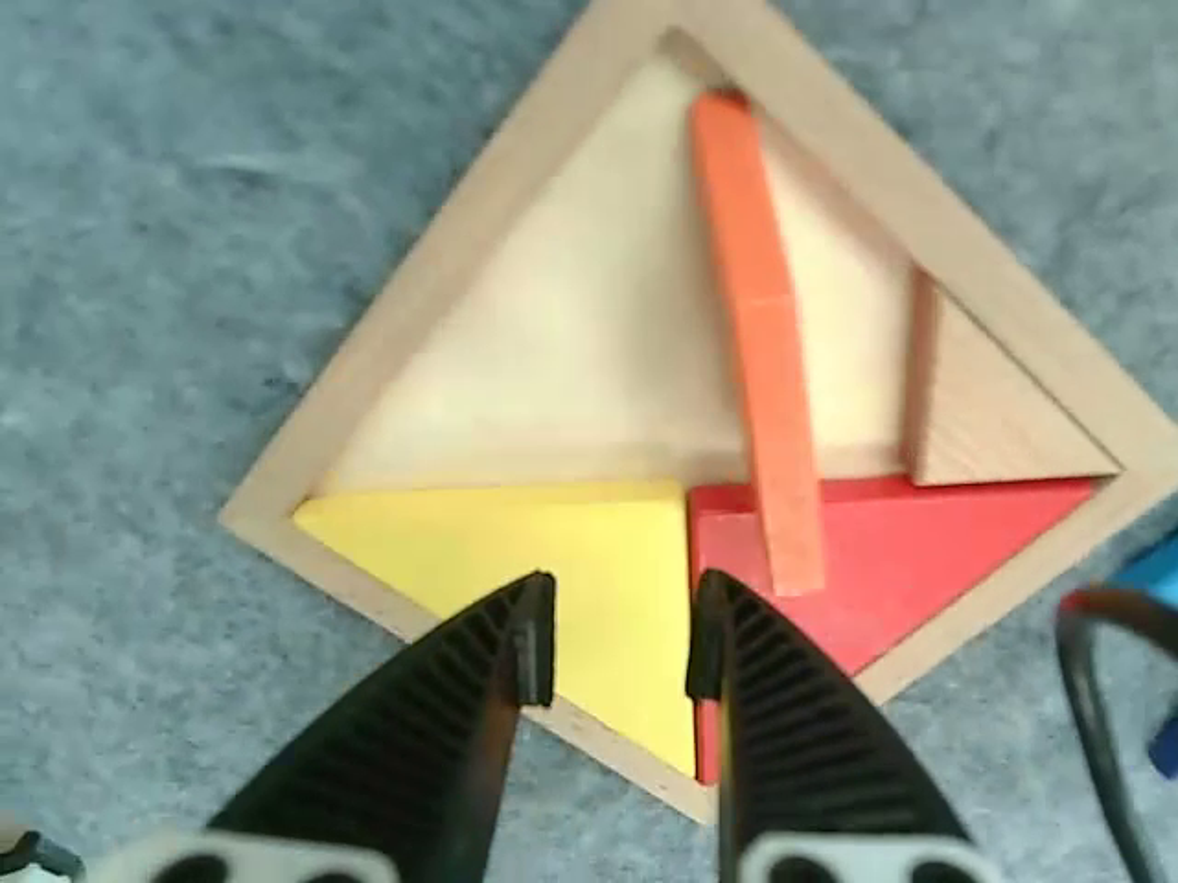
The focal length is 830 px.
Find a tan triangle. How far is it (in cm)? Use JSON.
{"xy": [983, 424], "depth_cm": 13.6}
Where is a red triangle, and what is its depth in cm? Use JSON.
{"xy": [910, 547], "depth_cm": 14.5}
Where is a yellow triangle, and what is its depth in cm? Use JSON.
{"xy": [612, 541], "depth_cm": 14.6}
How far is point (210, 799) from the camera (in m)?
0.188
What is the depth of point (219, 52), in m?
0.119
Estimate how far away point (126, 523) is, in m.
0.156
